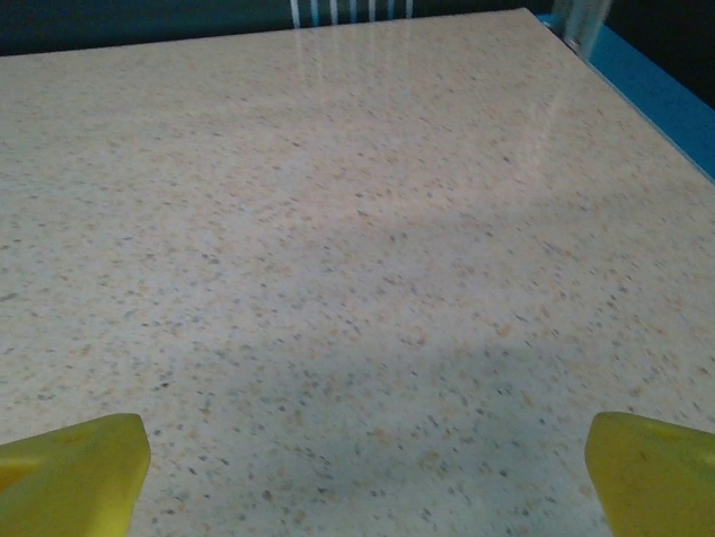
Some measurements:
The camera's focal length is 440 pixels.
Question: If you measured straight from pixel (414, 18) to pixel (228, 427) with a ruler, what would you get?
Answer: 42.0cm

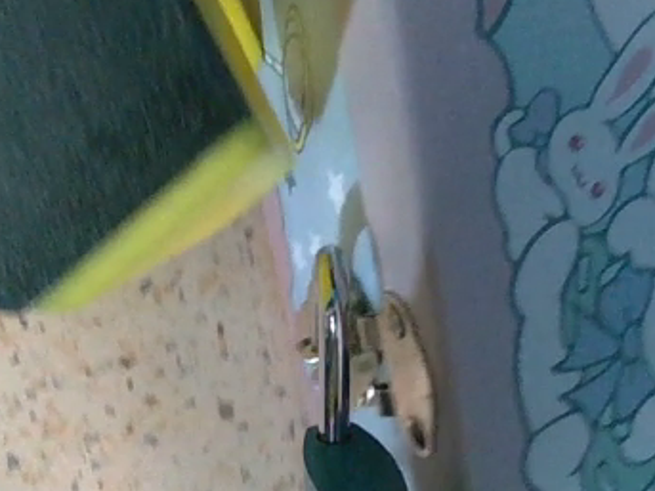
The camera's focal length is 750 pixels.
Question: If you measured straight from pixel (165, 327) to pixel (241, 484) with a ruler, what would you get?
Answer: 3.8cm

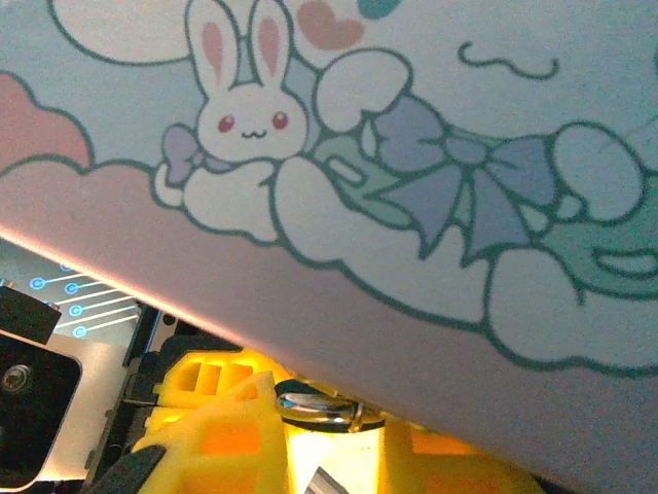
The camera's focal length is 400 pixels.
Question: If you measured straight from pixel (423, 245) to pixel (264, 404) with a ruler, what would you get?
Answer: 4.3cm

